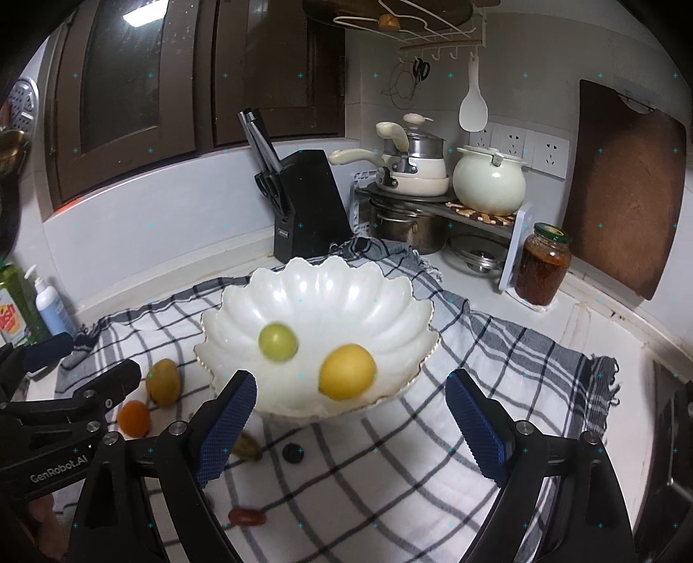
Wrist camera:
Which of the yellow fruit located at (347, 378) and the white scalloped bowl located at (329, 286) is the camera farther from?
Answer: The white scalloped bowl
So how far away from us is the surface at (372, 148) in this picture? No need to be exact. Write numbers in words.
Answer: Sixty-four centimetres
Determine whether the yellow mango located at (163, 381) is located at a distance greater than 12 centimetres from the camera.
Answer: Yep
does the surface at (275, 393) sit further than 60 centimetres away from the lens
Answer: Nope
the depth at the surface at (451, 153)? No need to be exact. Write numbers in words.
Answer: Fifty-eight centimetres
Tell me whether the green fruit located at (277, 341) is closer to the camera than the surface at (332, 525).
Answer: Nope
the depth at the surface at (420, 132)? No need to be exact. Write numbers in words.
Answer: Forty-nine centimetres
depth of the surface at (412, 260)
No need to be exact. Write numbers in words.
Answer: Fifty-five centimetres
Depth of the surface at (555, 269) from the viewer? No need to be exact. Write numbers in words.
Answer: Thirty-seven centimetres
